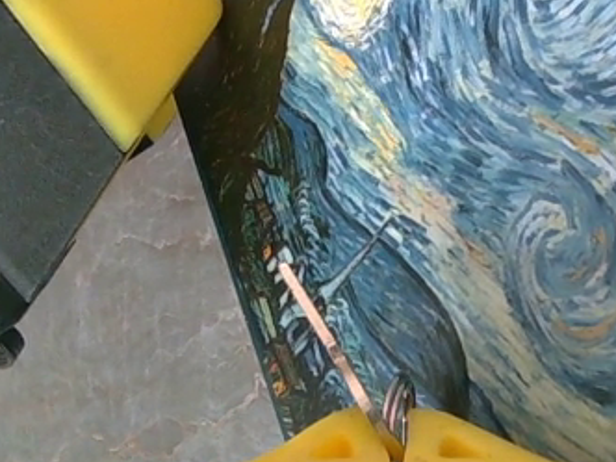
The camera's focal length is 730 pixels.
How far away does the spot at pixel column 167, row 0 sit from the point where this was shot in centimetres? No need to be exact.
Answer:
14 cm
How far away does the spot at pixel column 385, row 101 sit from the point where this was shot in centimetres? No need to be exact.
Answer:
11 cm
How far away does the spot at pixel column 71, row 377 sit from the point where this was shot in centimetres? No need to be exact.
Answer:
44 cm
